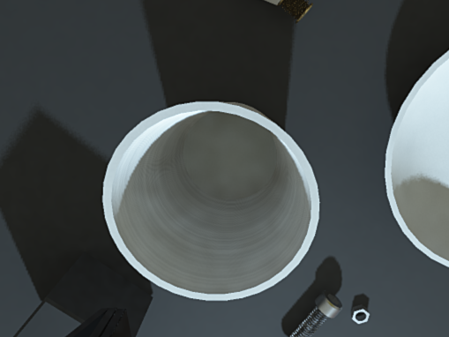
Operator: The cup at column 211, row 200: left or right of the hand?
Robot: Left
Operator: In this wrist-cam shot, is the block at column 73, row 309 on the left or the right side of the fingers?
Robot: Left
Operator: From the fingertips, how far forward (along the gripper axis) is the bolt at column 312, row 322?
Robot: Roughly 133 millimeters
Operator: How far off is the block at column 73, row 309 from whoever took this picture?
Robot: Roughly 209 millimeters
